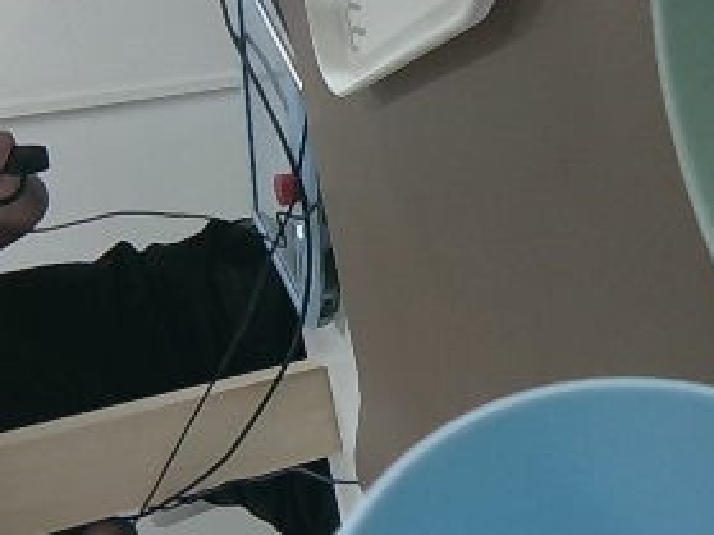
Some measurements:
**Question:** need distance the surface at x=472, y=318 to the surface at x=561, y=241
[feet]
**Answer:** approx 0.3 feet

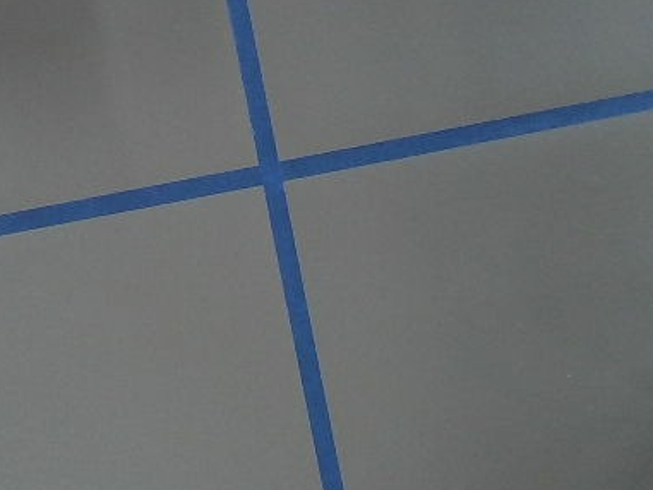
**Question:** need distance the surface at x=148, y=297 to the surface at x=360, y=288
[feet]
**Answer:** approx 0.3 feet

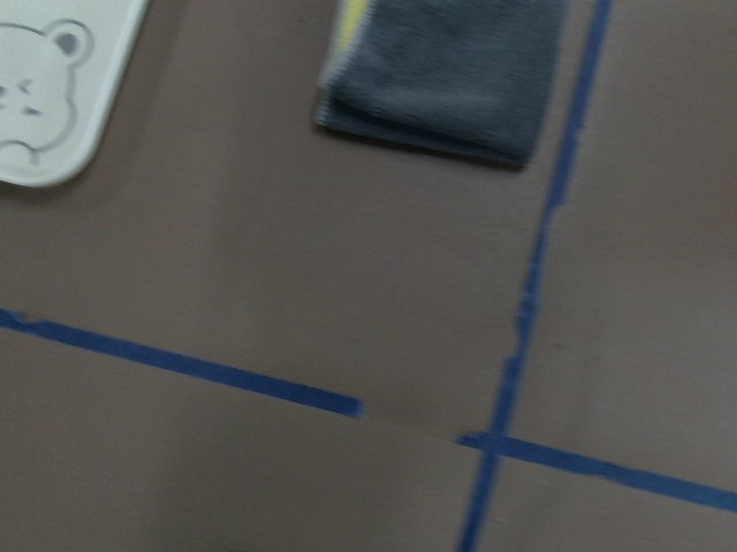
**Question:** need distance the surface at x=456, y=177 to the surface at x=253, y=219
[feet]
**Answer:** approx 0.4 feet

